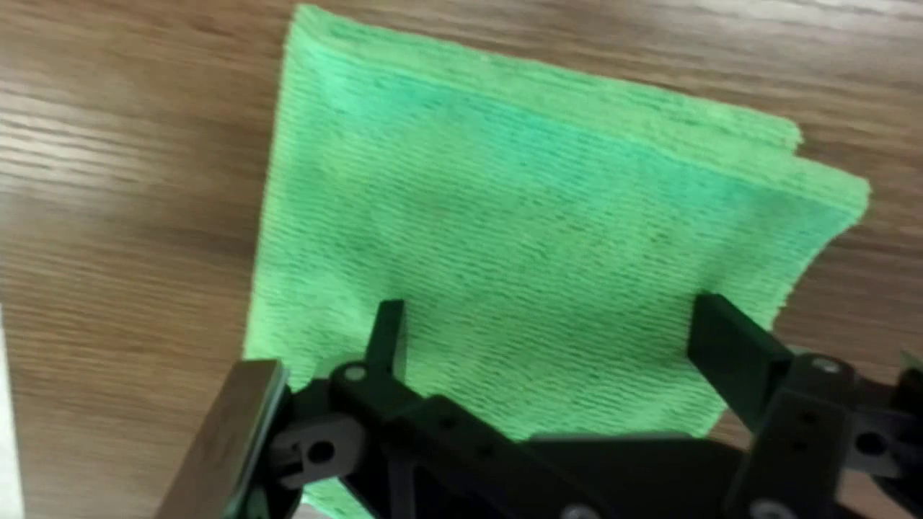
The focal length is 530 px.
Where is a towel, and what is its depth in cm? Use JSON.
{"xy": [520, 193], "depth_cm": 15.4}
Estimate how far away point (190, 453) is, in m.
0.09
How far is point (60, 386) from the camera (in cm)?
18.8
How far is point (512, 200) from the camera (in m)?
0.15
